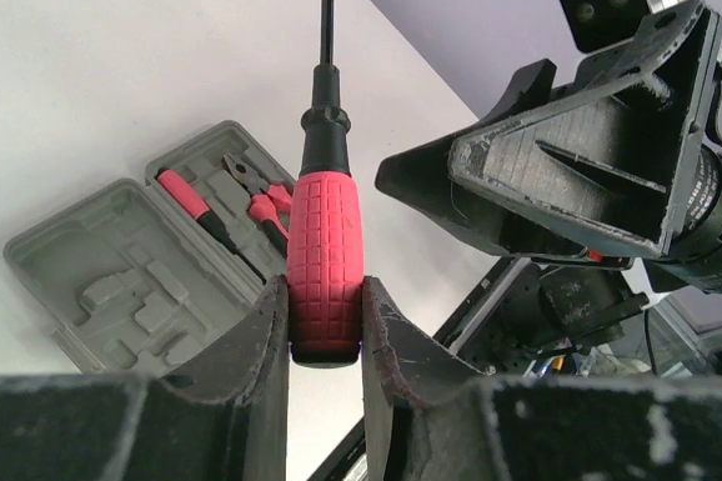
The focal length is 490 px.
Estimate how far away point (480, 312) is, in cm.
55.8
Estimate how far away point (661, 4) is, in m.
0.221
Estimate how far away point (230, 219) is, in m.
0.458
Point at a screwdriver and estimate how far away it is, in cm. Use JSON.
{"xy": [326, 241], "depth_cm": 13.6}
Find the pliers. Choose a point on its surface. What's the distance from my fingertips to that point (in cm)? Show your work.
Where the fingertips would meet: at (327, 291), depth ≈ 14.9 cm
Pliers: at (271, 199), depth ≈ 48.7 cm
Ahead = object depth − fingertip depth = 48.7 − 14.9 = 33.8 cm
Right of the fingertips ≈ -6.1 cm
Down from the fingertips ≈ -5.0 cm
Straight-line distance = √(ahead² + right² + down²) = √(33.8² + (-6.1)² + (-5.0)²) = 34.7 cm
